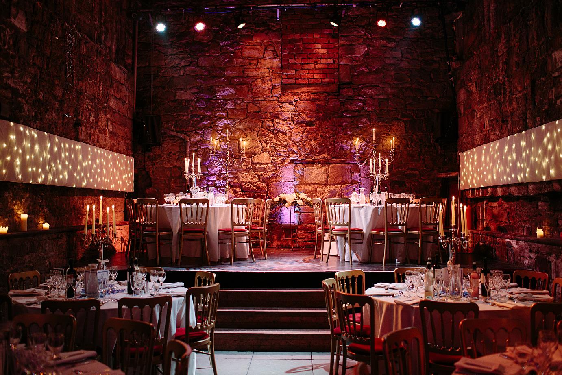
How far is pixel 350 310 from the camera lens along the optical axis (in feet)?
17.1

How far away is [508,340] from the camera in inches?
101

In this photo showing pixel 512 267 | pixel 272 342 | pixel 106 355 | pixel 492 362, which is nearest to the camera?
pixel 492 362

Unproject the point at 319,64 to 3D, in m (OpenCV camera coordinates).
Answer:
(0.80, -2.53, 9.75)

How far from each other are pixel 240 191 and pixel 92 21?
414 centimetres

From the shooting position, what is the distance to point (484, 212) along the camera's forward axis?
8250mm

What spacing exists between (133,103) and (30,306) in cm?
690

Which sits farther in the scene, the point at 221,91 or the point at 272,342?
the point at 221,91

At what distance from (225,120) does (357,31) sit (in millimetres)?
3282

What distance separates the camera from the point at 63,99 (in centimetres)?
694

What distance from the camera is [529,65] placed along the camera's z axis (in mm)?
6441

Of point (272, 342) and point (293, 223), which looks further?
point (293, 223)

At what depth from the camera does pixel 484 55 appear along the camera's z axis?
8070mm

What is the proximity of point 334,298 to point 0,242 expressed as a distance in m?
3.79

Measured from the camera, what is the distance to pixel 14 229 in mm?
5742

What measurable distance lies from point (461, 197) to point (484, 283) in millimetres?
5778

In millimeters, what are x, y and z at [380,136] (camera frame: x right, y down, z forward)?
(2035, -1049, 9742)

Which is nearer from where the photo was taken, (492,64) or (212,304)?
(212,304)

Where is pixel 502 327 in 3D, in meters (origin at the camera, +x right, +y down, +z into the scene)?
(1.25, 0.79, 2.67)

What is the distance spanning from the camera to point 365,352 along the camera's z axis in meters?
3.53

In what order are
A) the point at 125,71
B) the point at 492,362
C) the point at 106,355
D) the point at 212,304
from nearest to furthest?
the point at 492,362
the point at 106,355
the point at 212,304
the point at 125,71

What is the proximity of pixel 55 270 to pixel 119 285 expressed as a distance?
0.63m

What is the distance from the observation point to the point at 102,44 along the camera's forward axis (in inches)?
329
